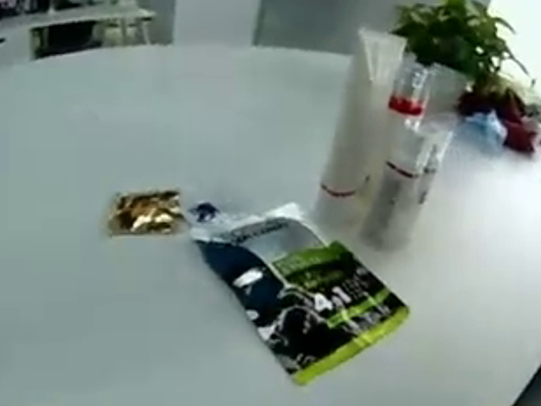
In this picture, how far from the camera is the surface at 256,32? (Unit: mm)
The surface at 256,32 sits about 3410 mm away.
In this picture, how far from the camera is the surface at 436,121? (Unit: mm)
The surface at 436,121 sits about 827 mm away.
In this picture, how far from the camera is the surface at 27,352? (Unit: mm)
The surface at 27,352 sits about 187 mm away.
